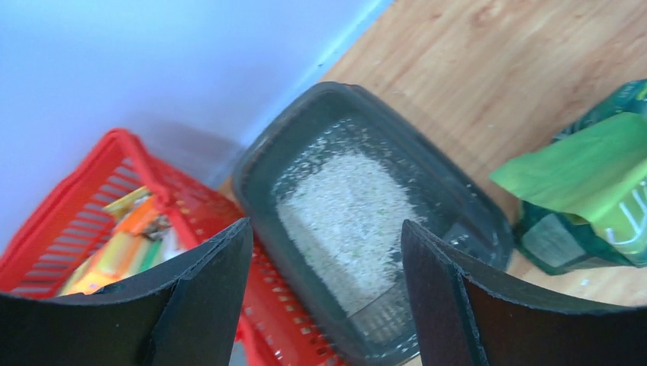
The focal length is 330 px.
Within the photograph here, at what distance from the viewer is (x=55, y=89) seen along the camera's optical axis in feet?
1.281

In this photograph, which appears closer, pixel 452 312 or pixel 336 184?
pixel 452 312

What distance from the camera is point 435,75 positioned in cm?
51.7

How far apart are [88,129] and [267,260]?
0.302 metres

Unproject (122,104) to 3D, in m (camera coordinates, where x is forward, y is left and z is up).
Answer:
(0.452, 0.286, 0.112)

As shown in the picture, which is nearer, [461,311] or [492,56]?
[461,311]

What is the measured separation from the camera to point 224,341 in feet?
0.359

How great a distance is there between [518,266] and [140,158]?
464 millimetres

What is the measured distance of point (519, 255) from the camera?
1.341 feet

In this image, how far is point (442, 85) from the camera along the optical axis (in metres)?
0.507

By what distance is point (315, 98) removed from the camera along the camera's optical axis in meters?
0.460

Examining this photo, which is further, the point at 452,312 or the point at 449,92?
the point at 449,92

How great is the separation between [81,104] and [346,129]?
36.8 centimetres

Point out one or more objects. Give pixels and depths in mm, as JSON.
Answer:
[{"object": "box", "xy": [260, 164], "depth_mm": 515}]

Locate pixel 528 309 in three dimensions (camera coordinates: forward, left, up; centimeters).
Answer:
(5.5, -3.4, -2.1)

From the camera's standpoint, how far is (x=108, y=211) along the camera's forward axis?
45.0cm

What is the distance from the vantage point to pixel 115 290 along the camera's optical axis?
7.1cm

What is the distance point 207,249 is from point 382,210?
15.73 inches
